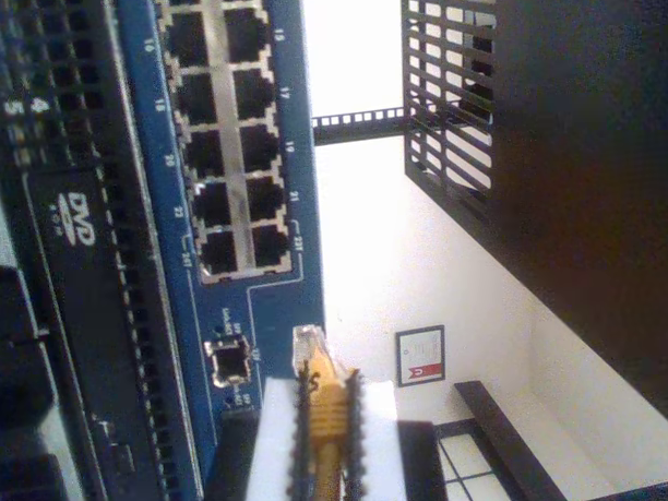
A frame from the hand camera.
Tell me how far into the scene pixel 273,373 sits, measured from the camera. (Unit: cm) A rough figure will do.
Looks like 20 cm.
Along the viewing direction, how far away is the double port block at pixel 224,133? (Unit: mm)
Estimated at 170 mm.
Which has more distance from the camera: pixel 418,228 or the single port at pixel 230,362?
Pixel 418,228 is more distant.
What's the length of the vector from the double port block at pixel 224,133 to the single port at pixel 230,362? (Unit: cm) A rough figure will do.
Roughly 7 cm in a straight line.
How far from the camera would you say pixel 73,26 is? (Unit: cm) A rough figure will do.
The depth is 14 cm.
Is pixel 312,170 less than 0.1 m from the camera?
No.
